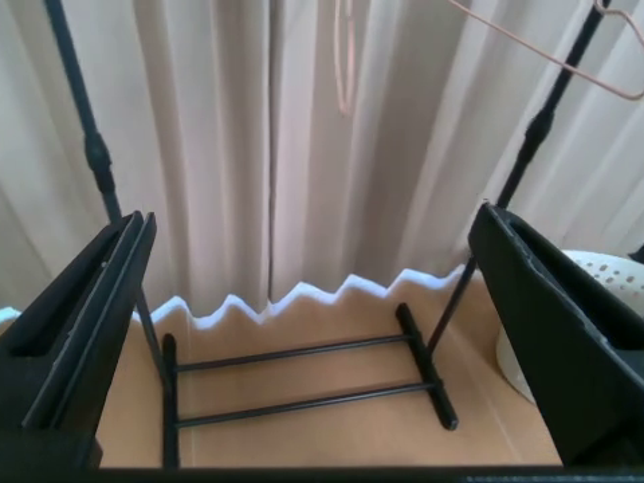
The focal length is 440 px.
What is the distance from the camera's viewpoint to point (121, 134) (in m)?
0.952

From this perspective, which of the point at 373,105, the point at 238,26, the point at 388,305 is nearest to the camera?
the point at 238,26

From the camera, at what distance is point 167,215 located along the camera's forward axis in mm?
1145

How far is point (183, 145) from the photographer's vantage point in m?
0.976

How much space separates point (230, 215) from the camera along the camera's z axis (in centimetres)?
120.4

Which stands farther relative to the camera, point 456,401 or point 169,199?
point 456,401

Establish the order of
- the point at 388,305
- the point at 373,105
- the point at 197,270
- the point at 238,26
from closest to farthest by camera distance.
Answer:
1. the point at 238,26
2. the point at 373,105
3. the point at 197,270
4. the point at 388,305

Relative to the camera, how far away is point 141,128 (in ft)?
3.129

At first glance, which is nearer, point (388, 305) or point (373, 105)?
point (373, 105)

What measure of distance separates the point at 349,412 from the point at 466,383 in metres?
0.378

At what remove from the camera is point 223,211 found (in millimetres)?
1186

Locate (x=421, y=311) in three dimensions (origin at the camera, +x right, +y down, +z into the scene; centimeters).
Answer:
(34.0, 24.3, 155.8)

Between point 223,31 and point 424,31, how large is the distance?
429mm

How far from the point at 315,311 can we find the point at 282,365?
0.235m

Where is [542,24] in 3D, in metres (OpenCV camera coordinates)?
(0.480, -0.475, 1.010)

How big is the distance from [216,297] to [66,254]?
0.468 meters

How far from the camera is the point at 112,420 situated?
1175 mm

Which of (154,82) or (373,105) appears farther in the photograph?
(373,105)

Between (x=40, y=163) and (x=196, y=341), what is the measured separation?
70.3cm

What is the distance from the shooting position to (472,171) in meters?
1.307

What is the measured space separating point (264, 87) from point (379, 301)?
2.977 ft

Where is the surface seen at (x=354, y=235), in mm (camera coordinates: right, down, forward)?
(100, -19, 1405)

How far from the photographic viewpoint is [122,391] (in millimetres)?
1238
